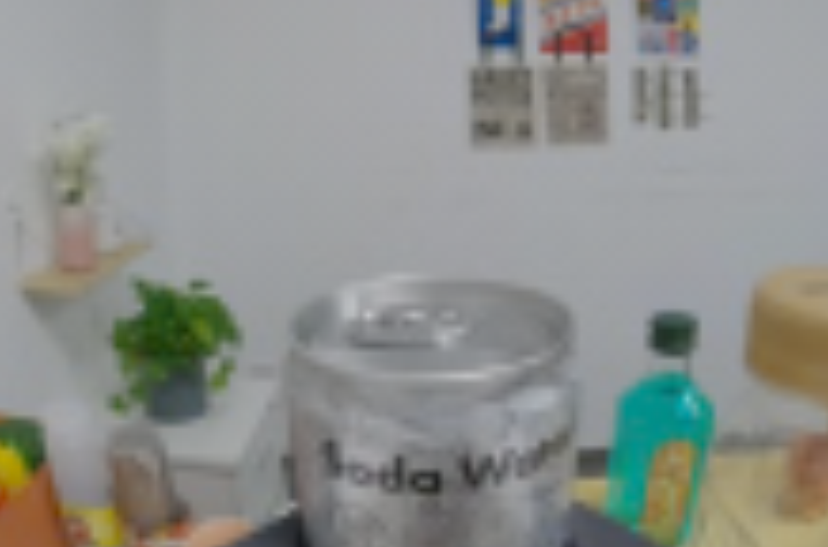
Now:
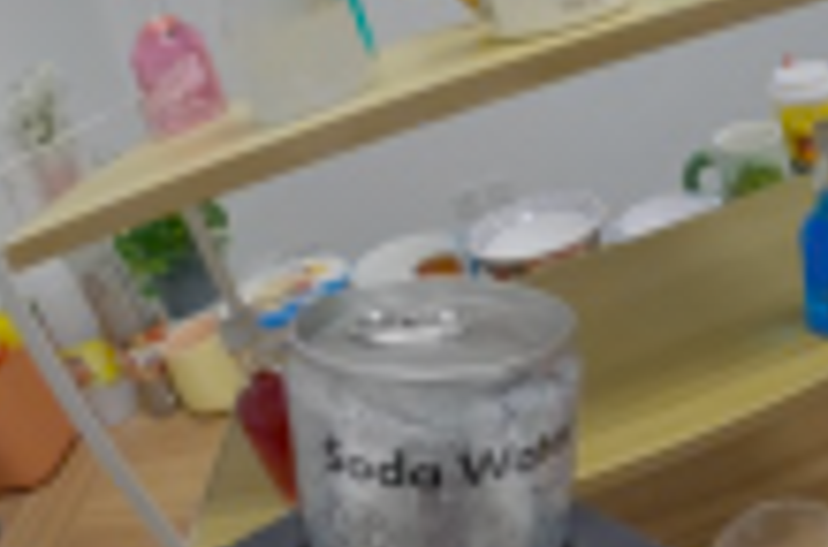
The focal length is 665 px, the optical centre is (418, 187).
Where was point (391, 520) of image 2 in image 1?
moved
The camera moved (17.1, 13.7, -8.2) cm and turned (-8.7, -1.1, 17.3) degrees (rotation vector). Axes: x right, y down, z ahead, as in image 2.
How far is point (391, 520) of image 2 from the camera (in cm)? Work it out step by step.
In image 1: it moved, so can't triangulate
Depth by eye ~ 9.2 cm
